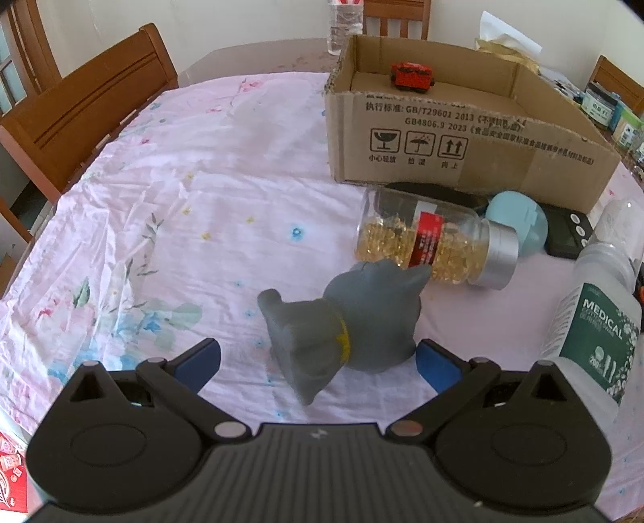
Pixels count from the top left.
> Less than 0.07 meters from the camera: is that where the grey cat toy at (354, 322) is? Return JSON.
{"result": false}
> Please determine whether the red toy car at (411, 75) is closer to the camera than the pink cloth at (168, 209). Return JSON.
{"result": false}
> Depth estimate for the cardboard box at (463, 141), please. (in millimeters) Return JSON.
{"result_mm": 172}
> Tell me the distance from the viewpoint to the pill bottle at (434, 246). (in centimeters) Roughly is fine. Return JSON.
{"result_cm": 14}
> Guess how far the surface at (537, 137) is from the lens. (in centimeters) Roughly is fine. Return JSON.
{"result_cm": 15}
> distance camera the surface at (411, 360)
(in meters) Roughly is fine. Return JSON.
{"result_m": 0.15}
